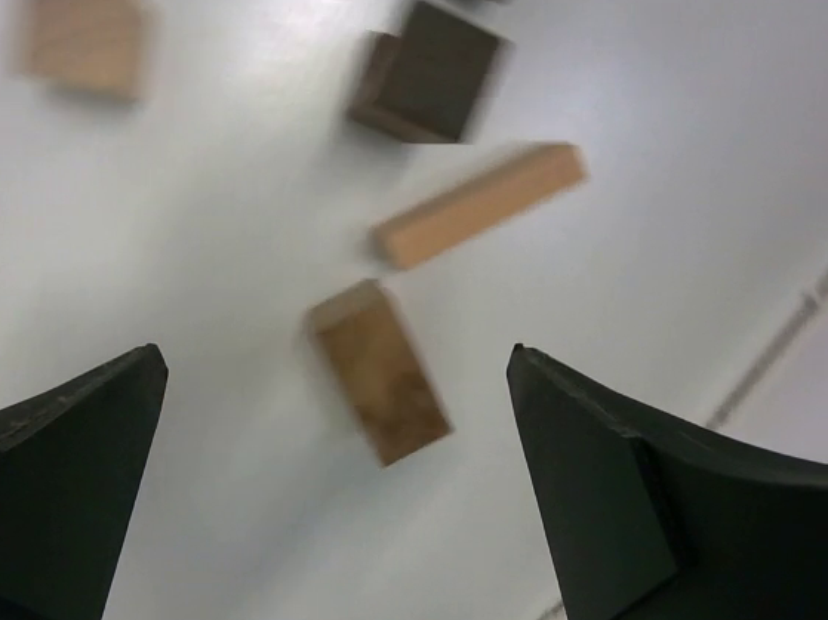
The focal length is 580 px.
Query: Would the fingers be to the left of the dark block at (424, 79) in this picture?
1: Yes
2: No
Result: 1
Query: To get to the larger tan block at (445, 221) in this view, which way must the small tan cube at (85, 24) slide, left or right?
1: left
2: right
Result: 2
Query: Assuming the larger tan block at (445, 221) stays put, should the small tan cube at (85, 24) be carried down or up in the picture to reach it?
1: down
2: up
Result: 1
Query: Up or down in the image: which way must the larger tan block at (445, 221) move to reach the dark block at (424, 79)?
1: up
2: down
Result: 1
